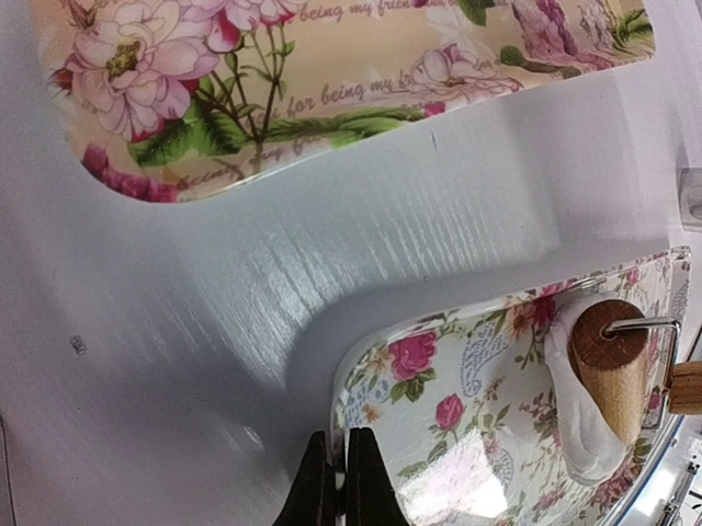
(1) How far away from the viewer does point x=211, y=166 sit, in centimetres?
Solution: 7.1
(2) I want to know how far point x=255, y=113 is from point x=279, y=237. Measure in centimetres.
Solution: 3.0
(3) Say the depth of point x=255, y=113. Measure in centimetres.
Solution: 8.1
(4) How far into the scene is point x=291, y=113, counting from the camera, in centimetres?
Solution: 8.4
